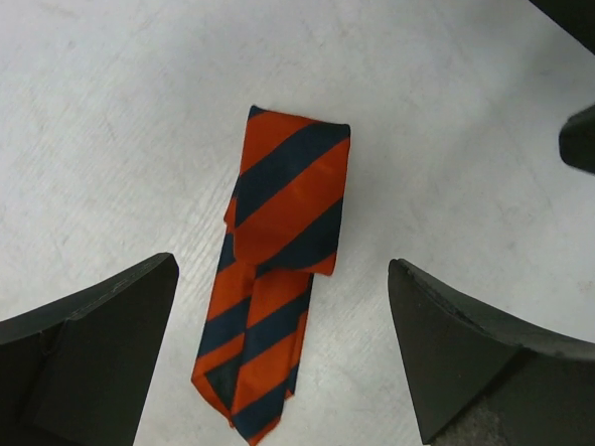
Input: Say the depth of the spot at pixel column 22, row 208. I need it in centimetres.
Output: 26.1 cm.
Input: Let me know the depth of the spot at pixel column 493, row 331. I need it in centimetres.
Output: 8.0 cm.
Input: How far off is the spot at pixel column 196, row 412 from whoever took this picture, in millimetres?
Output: 270 mm.
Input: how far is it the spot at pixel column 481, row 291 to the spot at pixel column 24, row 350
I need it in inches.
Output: 10.4 in.
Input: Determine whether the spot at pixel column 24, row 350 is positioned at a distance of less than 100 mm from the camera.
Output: Yes.
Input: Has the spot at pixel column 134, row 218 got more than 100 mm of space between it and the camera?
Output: Yes.
